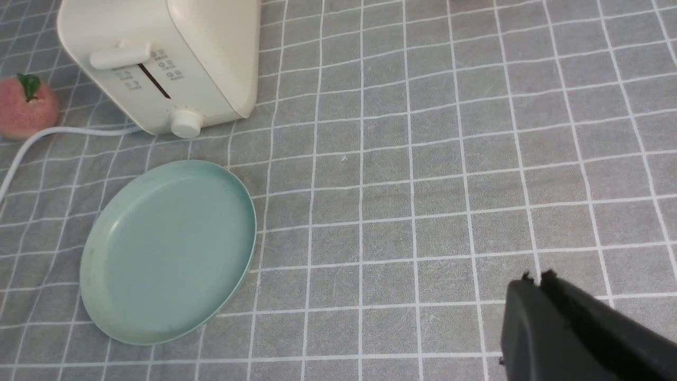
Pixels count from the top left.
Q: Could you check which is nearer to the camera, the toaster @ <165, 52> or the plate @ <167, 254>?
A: The toaster.
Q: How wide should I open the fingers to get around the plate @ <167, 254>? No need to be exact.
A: 19 cm.
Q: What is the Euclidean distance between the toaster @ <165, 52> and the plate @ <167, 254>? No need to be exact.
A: 20 cm.
